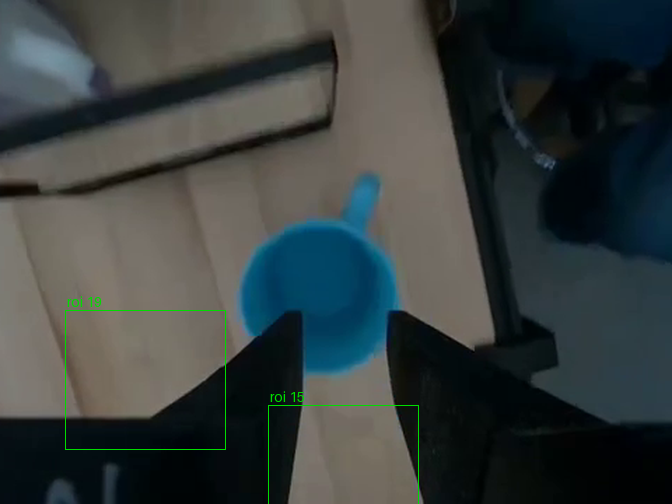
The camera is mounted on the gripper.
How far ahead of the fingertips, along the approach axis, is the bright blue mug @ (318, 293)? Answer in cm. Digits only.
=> 16.8
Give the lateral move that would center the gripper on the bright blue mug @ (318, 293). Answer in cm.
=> left 0.5
